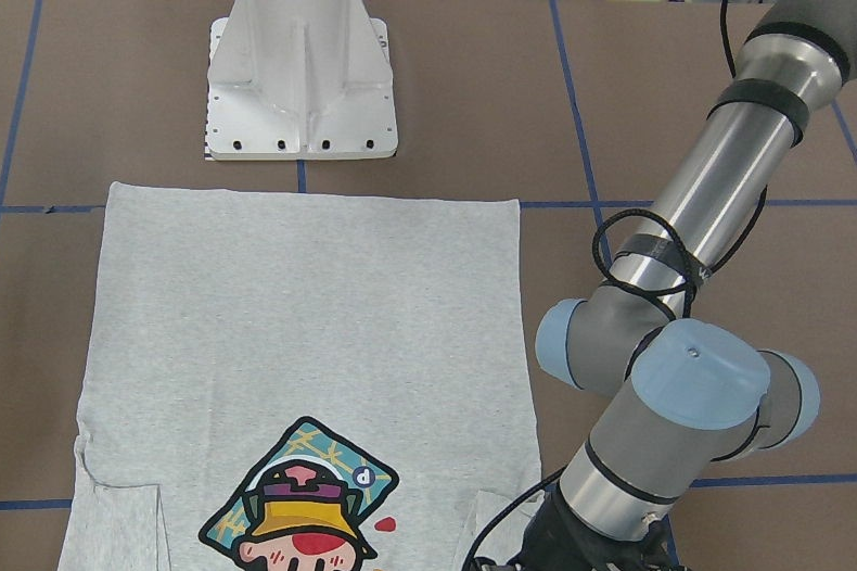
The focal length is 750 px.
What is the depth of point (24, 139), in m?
1.021
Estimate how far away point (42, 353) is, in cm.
89.0
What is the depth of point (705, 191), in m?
0.646
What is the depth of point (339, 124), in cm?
104.8
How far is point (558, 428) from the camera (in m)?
0.881
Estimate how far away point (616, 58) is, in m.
1.141
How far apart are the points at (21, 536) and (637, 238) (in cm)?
68.8
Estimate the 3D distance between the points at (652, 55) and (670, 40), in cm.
5.5
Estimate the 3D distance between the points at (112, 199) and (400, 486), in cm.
53.7
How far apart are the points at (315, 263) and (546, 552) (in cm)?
52.9
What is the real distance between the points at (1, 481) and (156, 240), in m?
0.351
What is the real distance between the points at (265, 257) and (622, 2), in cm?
73.1
